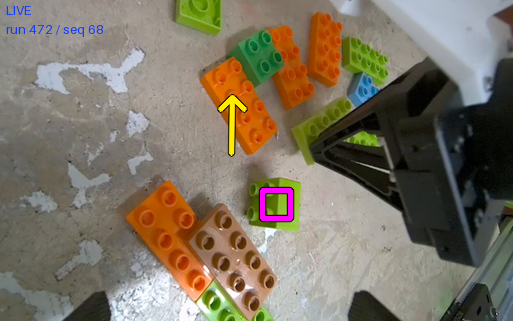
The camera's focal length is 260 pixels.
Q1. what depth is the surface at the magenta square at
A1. About 17.4 cm from the camera.

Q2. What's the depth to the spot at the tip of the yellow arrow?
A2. 18.9 cm.

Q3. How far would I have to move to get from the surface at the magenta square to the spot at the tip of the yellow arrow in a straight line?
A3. Around 7.8 cm, point to point.

